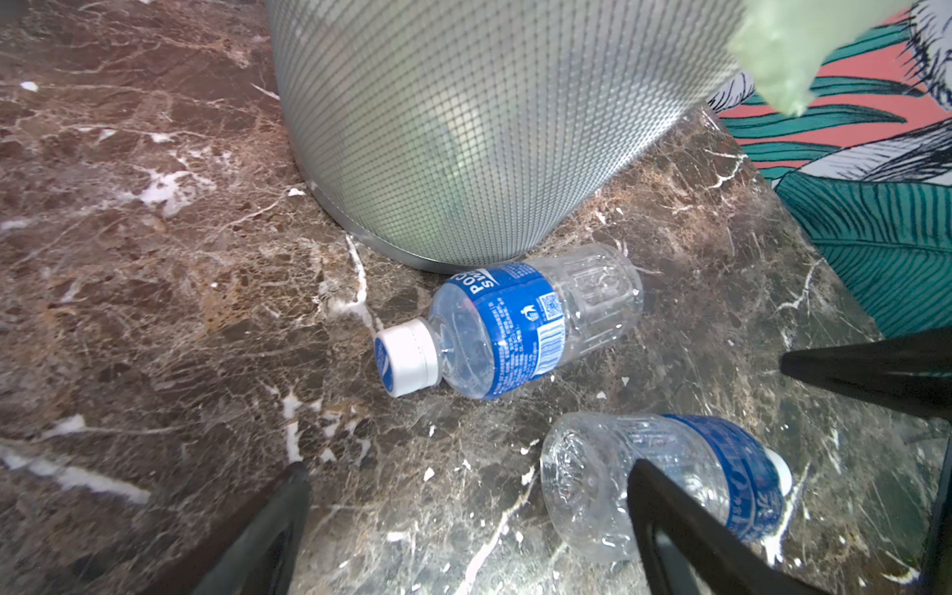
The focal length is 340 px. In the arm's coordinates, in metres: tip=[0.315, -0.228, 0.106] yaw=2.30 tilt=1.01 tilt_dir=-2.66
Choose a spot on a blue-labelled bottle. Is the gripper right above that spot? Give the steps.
Blue-labelled bottle: pixel (517, 319)
Going straight down, the gripper lands at: (396, 481)
Error right in the picture ≈ 0.038 m
Error up in the picture ≈ 0.063 m
Picture right, in the arm's axes = (cos(yaw), sin(yaw)) = (cos(2.30), sin(2.30)) = (-0.666, 0.746)
Picture up, in the arm's axes = (-sin(yaw), cos(yaw)) = (-0.746, -0.666)
Move = error right · picture right + error up · picture up = 0.038 · (-0.666, 0.746) + 0.063 · (-0.746, -0.666) = (-0.072, -0.014) m
Target = tip + move = (0.315, -0.228) + (-0.072, -0.014) = (0.243, -0.242) m
Length of the move = √((-0.072)² + (-0.014)²) = 0.073 m
Lined up (within 0.02 m)? 0.073 ≥ 0.02, so no
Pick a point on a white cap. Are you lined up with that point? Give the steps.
White cap: pixel (404, 348)
Going straight down, the gripper lands at: (396, 481)
Error right in the picture ≈ -0.011 m, after correcting for the viewing angle (in raw pixels, the point is right of the landing spot)
Error up in the picture ≈ 0.049 m
Picture right, in the arm's axes = (cos(yaw), sin(yaw)) = (cos(2.30), sin(2.30)) = (-0.666, 0.746)
Picture up, in the arm's axes = (-sin(yaw), cos(yaw)) = (-0.746, -0.666)
Move = error right · picture right + error up · picture up = -0.011 · (-0.666, 0.746) + 0.049 · (-0.746, -0.666) = (-0.029, -0.041) m
Target = tip + move = (0.315, -0.228) + (-0.029, -0.041) = (0.286, -0.269) m
Length of the move = √((-0.029)² + (-0.041)²) = 0.050 m
Lined up (within 0.02 m)? 0.050 ≥ 0.02, so no
